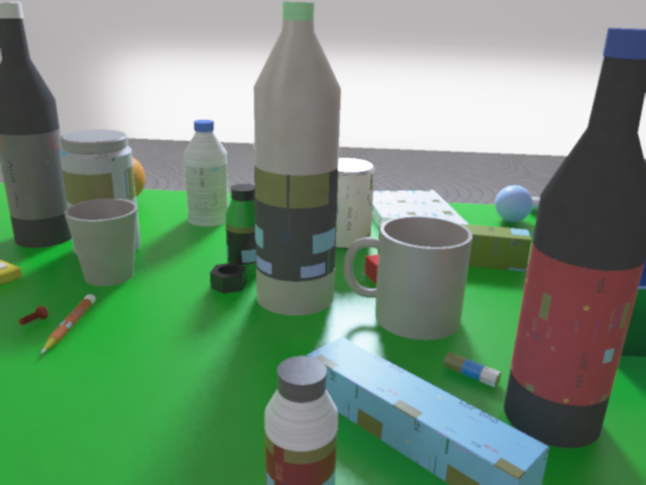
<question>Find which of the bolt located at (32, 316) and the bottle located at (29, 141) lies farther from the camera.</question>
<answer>The bottle.</answer>
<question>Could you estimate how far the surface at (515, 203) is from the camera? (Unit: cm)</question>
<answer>89.0 cm.</answer>
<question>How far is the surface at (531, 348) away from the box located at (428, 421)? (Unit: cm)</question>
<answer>9.8 cm.</answer>
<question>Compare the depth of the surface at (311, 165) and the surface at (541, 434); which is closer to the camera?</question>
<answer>The surface at (541, 434).</answer>
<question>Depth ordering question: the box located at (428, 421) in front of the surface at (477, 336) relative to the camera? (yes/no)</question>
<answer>Yes.</answer>
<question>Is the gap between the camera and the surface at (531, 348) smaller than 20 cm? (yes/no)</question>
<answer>No.</answer>
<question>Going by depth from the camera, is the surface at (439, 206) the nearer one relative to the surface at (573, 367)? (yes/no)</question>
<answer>No.</answer>
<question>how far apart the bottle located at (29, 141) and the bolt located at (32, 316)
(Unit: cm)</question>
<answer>24.9 cm.</answer>
